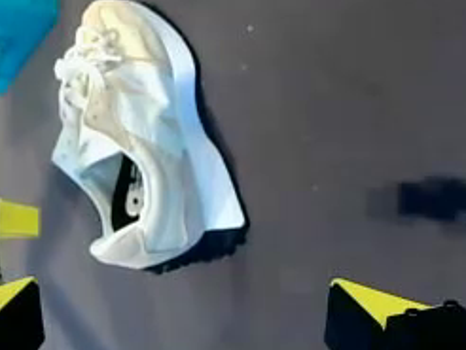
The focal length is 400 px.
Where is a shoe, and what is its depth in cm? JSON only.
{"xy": [139, 152], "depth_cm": 30.6}
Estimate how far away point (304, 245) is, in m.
0.291
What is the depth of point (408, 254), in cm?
22.7
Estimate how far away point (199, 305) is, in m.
0.383
